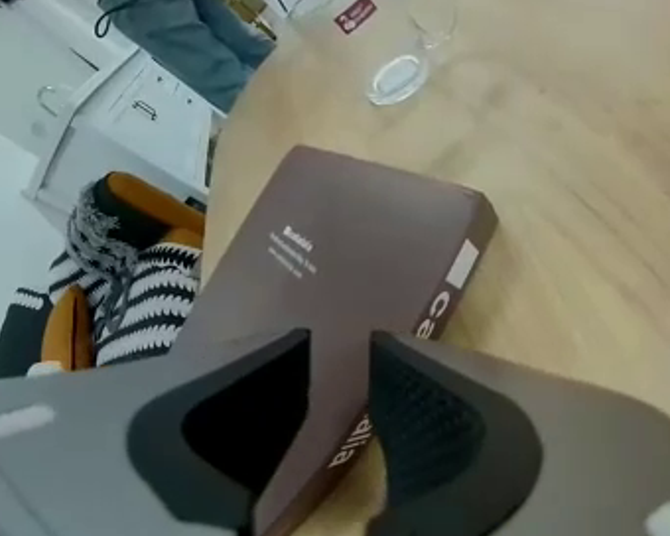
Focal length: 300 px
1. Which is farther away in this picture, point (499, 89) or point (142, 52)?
point (142, 52)
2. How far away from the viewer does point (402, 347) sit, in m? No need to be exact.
0.10
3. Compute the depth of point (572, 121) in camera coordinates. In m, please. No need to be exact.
0.11
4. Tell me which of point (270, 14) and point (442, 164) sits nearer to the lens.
point (442, 164)
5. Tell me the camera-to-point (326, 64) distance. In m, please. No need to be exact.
0.29
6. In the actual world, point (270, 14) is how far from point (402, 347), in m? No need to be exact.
3.69
